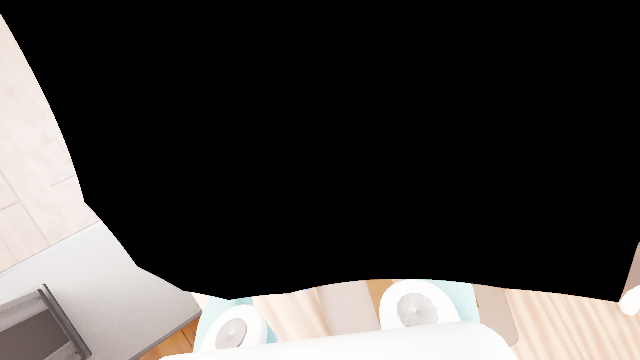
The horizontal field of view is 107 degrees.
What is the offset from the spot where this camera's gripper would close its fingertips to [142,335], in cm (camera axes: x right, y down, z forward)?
(-51.8, 44.3, 56.6)

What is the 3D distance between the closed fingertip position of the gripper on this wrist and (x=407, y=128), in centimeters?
8.0

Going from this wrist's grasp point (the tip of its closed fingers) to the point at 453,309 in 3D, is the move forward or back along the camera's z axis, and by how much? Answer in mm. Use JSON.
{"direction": "back", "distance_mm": 67}

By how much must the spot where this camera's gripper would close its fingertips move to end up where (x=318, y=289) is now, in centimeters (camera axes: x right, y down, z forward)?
(-0.5, 12.4, 16.5)

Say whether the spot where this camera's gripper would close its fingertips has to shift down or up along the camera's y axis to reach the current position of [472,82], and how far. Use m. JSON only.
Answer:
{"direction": "up", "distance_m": 0.029}

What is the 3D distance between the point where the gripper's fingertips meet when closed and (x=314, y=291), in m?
0.235

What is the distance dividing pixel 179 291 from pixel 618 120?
35.42 inches

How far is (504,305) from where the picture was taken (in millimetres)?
335

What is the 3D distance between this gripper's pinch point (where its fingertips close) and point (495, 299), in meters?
0.359

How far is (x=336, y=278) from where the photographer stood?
1.9cm

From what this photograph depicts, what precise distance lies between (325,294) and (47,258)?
84.9 cm

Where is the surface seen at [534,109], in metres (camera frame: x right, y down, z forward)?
(0.037, -0.012, 0.041)

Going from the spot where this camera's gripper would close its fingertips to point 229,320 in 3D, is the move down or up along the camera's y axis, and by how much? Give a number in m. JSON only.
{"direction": "down", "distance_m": 0.032}

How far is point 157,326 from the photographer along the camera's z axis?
69.9cm

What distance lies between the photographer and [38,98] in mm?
885

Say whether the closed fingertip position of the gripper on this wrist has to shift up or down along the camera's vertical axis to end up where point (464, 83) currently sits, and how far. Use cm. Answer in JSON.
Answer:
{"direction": "up", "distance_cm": 2.9}

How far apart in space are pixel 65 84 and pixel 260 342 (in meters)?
0.068

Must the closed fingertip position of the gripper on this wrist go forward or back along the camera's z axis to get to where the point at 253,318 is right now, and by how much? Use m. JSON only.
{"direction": "back", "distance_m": 0.055}

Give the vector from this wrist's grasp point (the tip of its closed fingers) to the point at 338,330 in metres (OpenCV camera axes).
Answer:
(0.019, 0.171, 0.160)

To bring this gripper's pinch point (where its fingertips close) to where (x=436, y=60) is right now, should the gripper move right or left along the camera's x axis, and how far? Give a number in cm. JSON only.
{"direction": "right", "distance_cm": 2.0}
